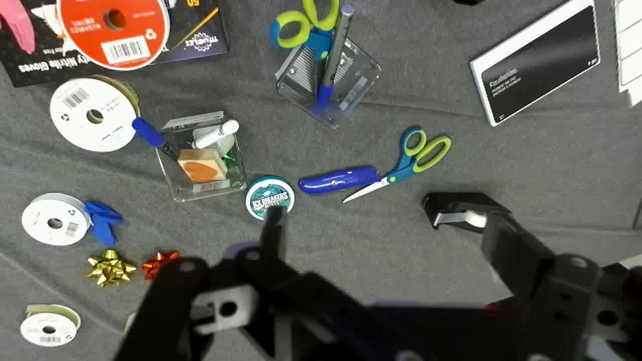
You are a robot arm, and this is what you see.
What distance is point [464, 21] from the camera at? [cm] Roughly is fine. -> around 54 centimeters
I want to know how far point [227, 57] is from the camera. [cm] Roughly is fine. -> around 49 centimeters
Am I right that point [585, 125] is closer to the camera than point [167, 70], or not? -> nope
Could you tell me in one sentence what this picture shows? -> A black robotic gripper is over a gray cloth surface scattered with ribbon spools, scissors, gift bows, clear plastic bins and other small craft and office items.
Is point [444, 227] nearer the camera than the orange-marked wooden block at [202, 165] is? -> nope
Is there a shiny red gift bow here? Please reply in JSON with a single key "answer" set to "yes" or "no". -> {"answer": "yes"}
